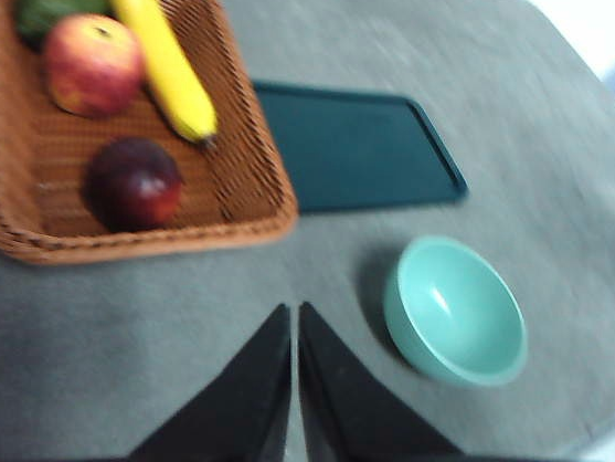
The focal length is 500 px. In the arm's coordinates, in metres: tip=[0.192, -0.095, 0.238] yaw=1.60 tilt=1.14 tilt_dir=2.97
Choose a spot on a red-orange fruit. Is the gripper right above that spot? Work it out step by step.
Red-orange fruit: at (92, 64)
Spot straight below the gripper: below the picture
Offset right in the picture ≈ -0.098 m
Offset up in the picture ≈ 0.243 m
Picture right, in the arm's axes = (cos(yaw), sin(yaw)) = (cos(1.60), sin(1.60)) = (-0.029, 1.000)
Picture up, in the arm's axes = (-sin(yaw), cos(yaw)) = (-1.000, -0.029)
Move = offset right × picture right + offset up × picture up = -0.098 × (-0.029, 1.000) + 0.243 × (-1.000, -0.029) = (-0.240, -0.105) m
New position = tip + move = (0.192, -0.095) + (-0.240, -0.105) = (-0.048, -0.200) m
Length of the move = √((-0.240)² + (-0.105)²) = 0.262 m
Lined up (within 0.02 m)? 0.262 ≥ 0.02, so no
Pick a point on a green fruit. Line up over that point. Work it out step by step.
Green fruit: at (56, 0)
Spot straight below the gripper: below the picture
Offset right in the picture ≈ -0.139 m
Offset up in the picture ≈ 0.306 m
Picture right, in the arm's axes = (cos(yaw), sin(yaw)) = (cos(1.60), sin(1.60)) = (-0.029, 1.000)
Picture up, in the arm's axes = (-sin(yaw), cos(yaw)) = (-1.000, -0.029)
Move = offset right × picture right + offset up × picture up = -0.139 × (-0.029, 1.000) + 0.306 × (-1.000, -0.029) = (-0.302, -0.148) m
New position = tip + move = (0.192, -0.095) + (-0.302, -0.148) = (-0.110, -0.243) m
Length of the move = √((-0.302)² + (-0.148)²) = 0.336 m
Already lined up (within 0.02 m)? 0.336 ≥ 0.02, so no
